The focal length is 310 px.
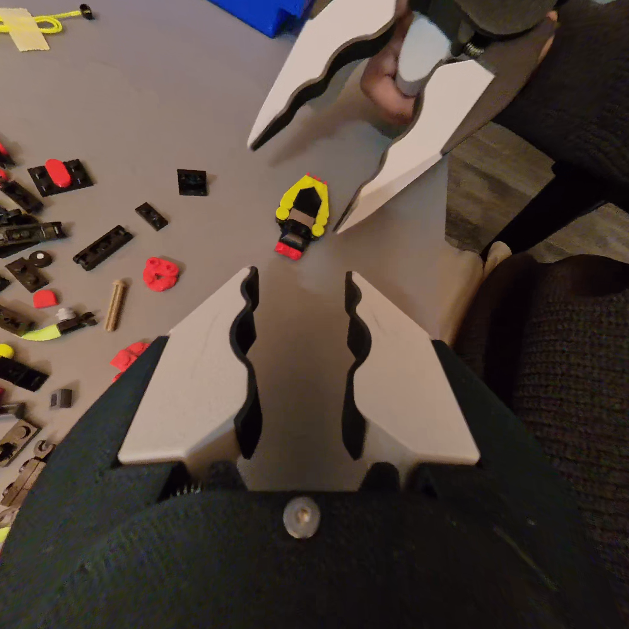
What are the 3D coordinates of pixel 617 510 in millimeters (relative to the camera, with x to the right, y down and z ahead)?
(134, 86, 144)

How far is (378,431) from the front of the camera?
70mm

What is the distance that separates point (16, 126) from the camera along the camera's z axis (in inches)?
6.33

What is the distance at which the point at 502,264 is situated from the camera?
288 millimetres

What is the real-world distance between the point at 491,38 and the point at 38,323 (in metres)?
0.25

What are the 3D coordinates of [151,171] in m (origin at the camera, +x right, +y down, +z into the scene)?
(-0.097, -0.085, 0.180)

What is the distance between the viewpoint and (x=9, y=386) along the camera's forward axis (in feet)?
0.42

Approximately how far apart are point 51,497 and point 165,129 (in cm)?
20.8

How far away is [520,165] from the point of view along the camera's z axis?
164.4cm

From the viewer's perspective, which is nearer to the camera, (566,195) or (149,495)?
(149,495)

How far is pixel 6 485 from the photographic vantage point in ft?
0.39

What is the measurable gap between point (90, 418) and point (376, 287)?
17.5cm

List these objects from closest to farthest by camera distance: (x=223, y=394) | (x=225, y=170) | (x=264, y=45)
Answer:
(x=223, y=394)
(x=225, y=170)
(x=264, y=45)

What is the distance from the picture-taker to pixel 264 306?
0.588 feet

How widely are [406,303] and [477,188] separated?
153.7cm

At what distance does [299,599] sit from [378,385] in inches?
1.80

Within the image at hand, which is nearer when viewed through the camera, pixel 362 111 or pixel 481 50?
pixel 481 50

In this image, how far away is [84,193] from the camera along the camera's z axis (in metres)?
0.16

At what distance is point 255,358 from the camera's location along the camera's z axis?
168 mm

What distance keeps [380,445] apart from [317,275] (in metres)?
0.14

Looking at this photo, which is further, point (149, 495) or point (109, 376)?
point (109, 376)

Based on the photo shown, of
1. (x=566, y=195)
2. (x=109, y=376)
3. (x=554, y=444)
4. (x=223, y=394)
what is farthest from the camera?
(x=566, y=195)

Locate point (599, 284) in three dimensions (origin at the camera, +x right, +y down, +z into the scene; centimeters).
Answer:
(18.4, -2.0, 20.5)
